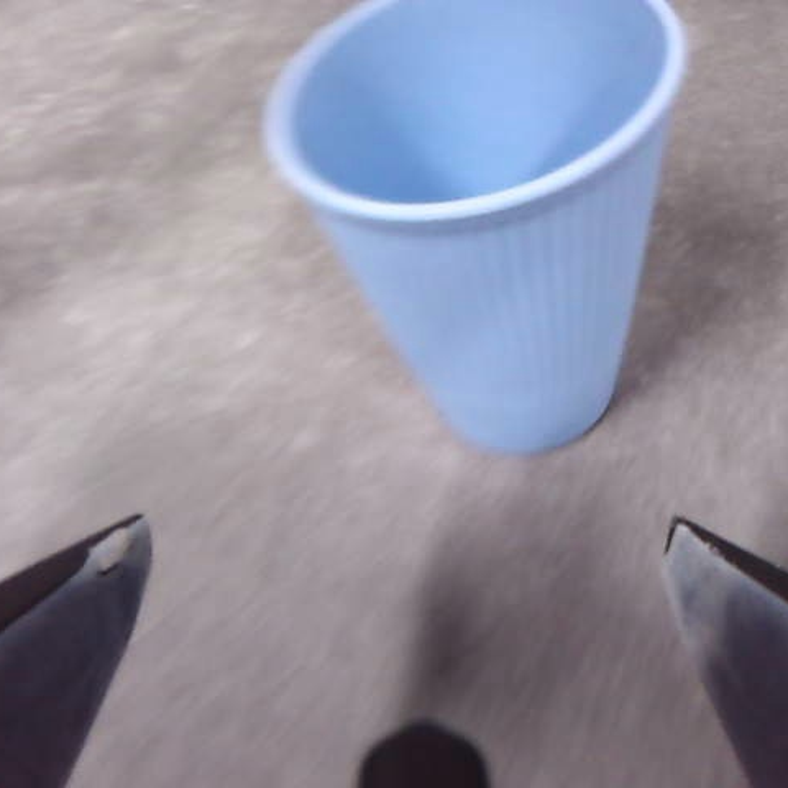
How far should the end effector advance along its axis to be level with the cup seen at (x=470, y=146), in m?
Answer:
0.086m
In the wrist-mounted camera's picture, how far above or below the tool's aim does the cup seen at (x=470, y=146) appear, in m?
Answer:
0.062m up
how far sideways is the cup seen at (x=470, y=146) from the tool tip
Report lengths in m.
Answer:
0.015m to the right
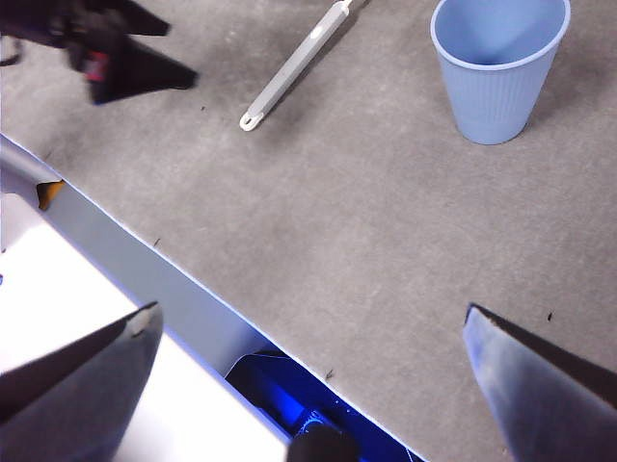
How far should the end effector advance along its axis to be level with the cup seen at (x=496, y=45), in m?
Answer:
0.236m
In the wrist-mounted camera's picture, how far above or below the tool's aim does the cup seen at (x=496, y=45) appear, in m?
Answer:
0.083m up
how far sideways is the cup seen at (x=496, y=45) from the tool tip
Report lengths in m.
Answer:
0.134m to the right
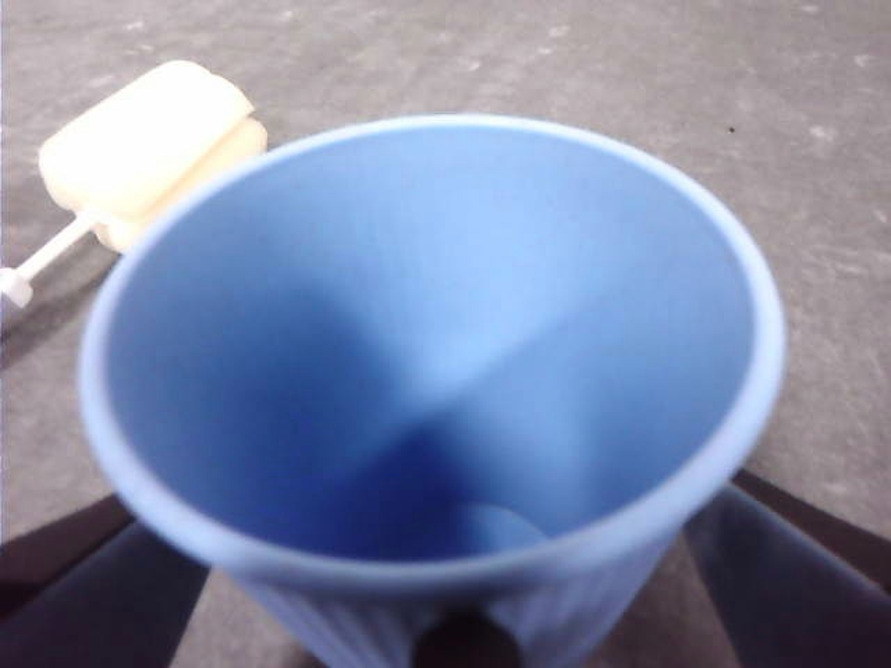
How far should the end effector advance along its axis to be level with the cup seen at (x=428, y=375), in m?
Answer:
0.011m
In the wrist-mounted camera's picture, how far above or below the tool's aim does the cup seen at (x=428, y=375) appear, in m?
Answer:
0.013m up
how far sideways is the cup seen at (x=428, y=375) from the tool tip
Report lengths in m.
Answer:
0.006m to the left
